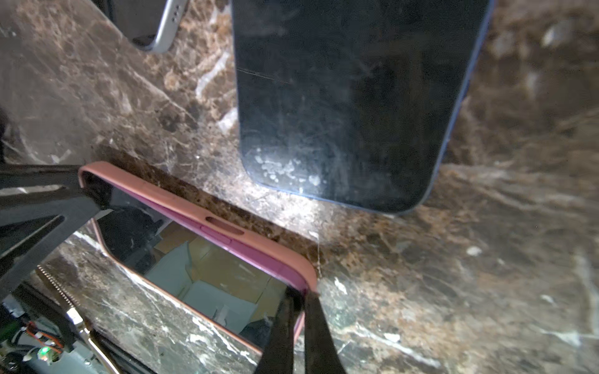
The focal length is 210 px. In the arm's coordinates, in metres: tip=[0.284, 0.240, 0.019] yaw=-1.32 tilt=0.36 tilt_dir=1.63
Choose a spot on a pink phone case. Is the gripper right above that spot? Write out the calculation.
Pink phone case: pixel (181, 202)
Where the gripper would land: (308, 277)
Offset right in the picture ≈ -0.068 m
Offset up in the picture ≈ 0.032 m
Picture right, in the arm's axes = (cos(yaw), sin(yaw)) = (cos(-1.32), sin(-1.32)) = (0.248, -0.969)
Picture up, in the arm's axes = (-sin(yaw), cos(yaw)) = (0.969, 0.248)
Move = offset right * picture right + offset up * picture up = -0.068 * (0.248, -0.969) + 0.032 * (0.969, 0.248) = (0.014, 0.074) m
New position = tip + move = (0.284, 0.240) + (0.014, 0.074) = (0.298, 0.314) m
Length of the move = sqrt(0.014^2 + 0.074^2) = 0.075 m
Lined up (within 0.02 m)? 0.075 >= 0.02, so no
